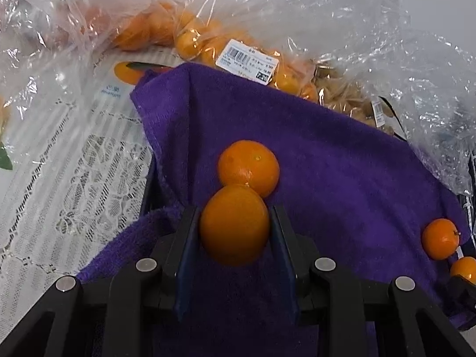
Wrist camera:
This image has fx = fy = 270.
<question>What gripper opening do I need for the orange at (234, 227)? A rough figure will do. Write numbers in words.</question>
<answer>three centimetres</answer>
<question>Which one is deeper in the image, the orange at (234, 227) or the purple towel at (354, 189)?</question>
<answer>the purple towel</answer>
